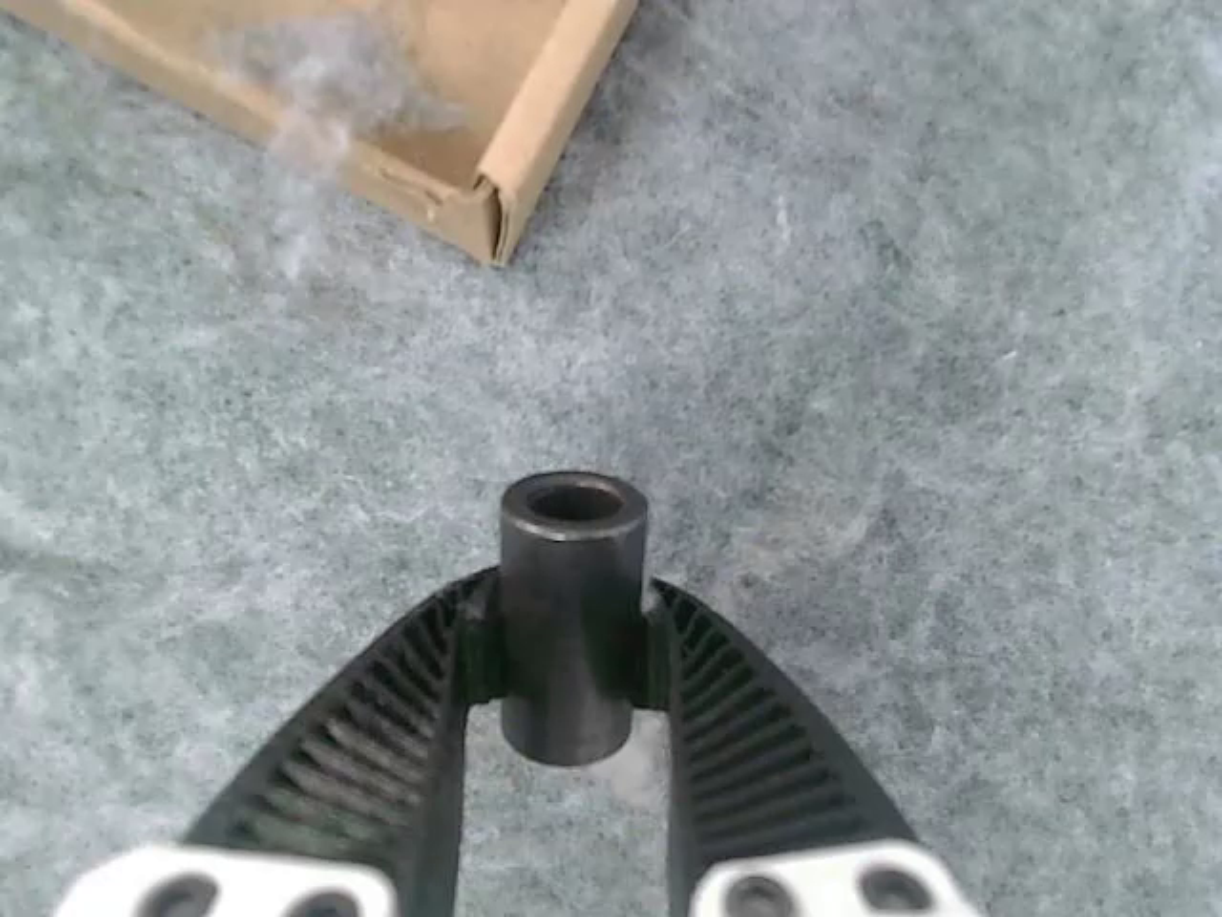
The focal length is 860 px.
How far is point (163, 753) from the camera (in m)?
0.141
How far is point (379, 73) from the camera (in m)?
0.118
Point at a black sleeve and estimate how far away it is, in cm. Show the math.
Location: (568, 575)
Edges: (567, 765), (575, 471)
Size in the image = sqrt((575 - 567)**2 + (765 - 471)**2) = 294 px
Actual size ~ 4.1 cm
Distance = focal length * actual size / size in the image = 860 * 4.1 / 294 = 12.0 cm
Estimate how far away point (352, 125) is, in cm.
11.5
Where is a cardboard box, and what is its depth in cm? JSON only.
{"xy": [501, 193], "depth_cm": 11.3}
